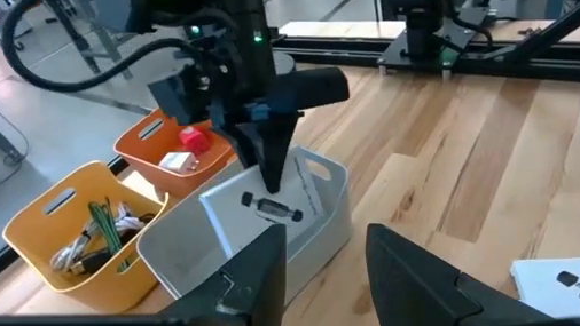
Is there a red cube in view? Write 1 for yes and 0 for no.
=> 1
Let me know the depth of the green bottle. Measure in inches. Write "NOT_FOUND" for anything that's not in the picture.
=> NOT_FOUND
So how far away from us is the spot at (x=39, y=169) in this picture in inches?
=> 98.1
